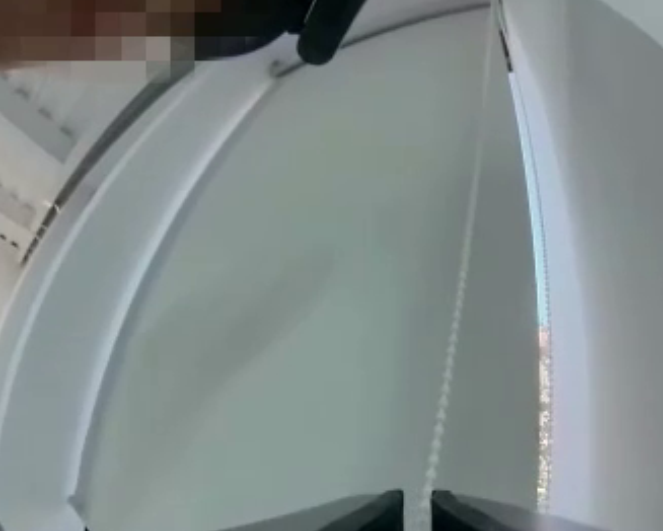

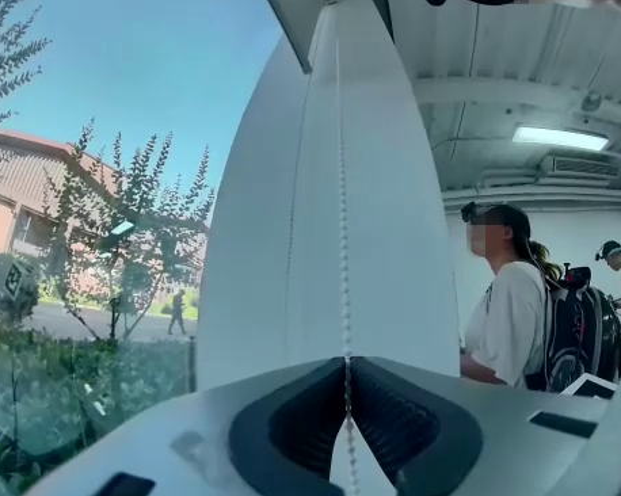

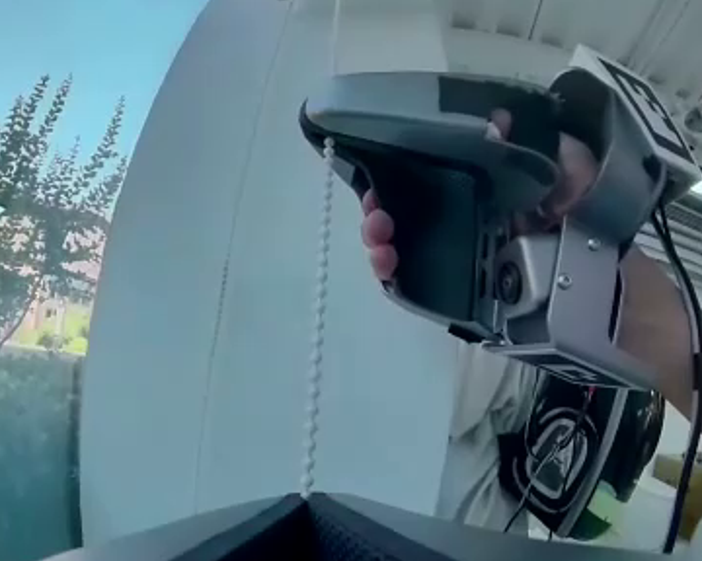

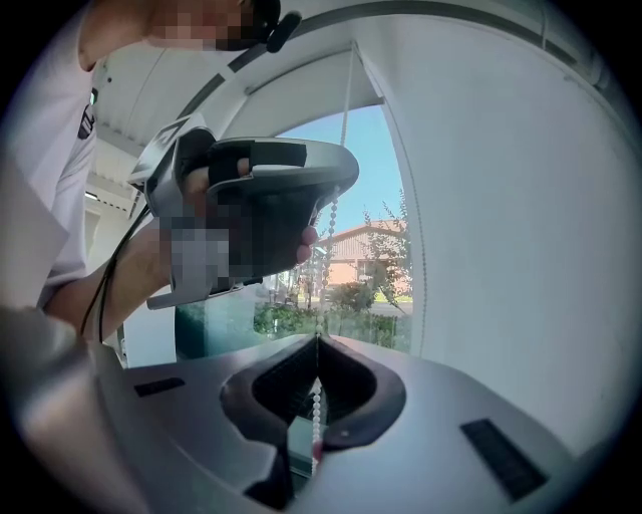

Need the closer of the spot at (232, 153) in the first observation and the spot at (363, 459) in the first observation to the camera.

The spot at (363, 459) in the first observation

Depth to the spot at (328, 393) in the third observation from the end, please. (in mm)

81mm

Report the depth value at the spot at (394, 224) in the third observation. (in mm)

140mm

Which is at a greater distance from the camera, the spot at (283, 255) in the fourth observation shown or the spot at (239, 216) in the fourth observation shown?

The spot at (283, 255) in the fourth observation shown

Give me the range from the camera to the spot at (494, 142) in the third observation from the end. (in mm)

1404mm

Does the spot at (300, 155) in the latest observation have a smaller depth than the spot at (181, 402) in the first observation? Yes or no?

Yes

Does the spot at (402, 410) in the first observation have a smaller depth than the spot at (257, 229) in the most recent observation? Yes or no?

No

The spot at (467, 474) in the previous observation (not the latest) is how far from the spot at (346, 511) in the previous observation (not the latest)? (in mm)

566mm

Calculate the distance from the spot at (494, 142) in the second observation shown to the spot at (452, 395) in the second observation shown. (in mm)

2438mm

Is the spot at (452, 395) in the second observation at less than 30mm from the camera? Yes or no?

No

